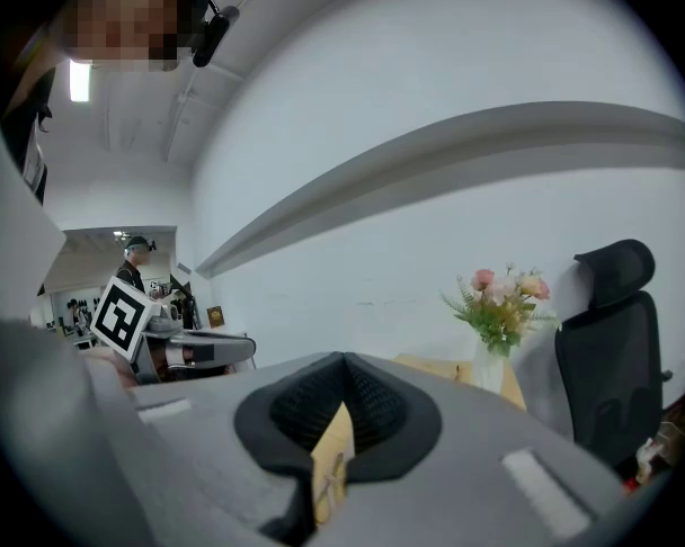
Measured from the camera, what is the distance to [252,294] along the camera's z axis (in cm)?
126.4

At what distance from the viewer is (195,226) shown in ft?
5.704

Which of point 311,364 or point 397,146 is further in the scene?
point 397,146

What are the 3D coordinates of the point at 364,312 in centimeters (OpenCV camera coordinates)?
(9.5, 16.9, 72.5)

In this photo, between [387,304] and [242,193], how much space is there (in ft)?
3.418

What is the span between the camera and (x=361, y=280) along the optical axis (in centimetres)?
71.5

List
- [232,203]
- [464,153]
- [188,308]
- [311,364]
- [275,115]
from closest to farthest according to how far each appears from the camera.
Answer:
[311,364]
[464,153]
[275,115]
[232,203]
[188,308]

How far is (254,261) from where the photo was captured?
3.915 feet

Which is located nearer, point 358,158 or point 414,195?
point 358,158

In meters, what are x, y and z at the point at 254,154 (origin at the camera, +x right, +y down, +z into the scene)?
(-0.529, -0.703, 0.815)

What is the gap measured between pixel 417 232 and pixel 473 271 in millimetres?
234

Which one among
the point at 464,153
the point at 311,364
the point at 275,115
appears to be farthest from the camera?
the point at 275,115

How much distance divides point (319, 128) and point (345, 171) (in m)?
0.224

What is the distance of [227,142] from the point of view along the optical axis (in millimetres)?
1076

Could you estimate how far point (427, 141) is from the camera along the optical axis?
1.352ft

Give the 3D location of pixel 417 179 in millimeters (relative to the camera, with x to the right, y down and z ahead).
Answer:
(268, -336, 530)

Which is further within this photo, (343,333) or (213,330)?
(213,330)

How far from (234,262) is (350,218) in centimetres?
124.8

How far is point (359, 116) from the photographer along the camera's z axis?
44.4 centimetres

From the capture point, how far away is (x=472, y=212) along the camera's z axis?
1.480 feet

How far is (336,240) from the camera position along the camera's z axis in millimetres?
758

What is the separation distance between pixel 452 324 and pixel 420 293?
0.162 metres

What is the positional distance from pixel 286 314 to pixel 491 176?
1202mm
